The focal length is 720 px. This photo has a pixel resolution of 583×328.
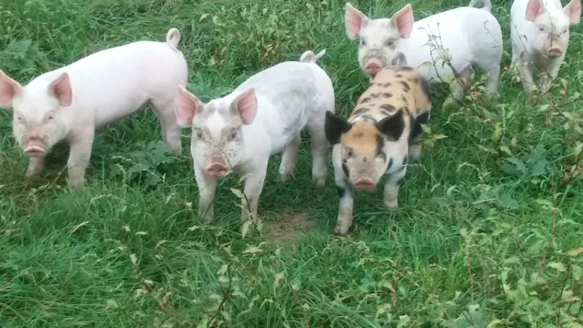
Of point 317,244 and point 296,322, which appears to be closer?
point 296,322

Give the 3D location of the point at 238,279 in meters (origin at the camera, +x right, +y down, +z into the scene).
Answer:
(-0.22, 0.47, 2.97)

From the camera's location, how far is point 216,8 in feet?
19.9

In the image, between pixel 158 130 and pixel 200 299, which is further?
pixel 158 130

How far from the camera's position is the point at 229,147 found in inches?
139

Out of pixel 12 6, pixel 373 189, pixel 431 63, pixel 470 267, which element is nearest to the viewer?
pixel 470 267

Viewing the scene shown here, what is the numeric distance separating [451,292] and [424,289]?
172 mm

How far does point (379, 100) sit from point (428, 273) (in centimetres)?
117

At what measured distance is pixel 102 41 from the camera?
5.75 meters

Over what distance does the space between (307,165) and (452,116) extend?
3.17 ft

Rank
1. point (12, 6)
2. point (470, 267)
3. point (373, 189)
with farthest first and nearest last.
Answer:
point (12, 6)
point (373, 189)
point (470, 267)

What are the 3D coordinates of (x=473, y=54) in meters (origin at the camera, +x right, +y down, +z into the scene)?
(1.28, -0.77, 5.09)

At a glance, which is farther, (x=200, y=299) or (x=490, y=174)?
(x=490, y=174)

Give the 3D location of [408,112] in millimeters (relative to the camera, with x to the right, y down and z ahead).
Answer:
(652, -286, 4019)

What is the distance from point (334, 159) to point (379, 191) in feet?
1.84

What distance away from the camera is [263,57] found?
17.7ft

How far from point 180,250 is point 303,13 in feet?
9.77

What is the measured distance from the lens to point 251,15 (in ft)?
18.2

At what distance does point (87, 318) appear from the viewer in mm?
3176

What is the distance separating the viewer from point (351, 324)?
3075 millimetres

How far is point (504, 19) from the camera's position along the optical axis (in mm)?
6245

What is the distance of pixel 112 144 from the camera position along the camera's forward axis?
4.67 meters

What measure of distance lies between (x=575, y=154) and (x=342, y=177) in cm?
136
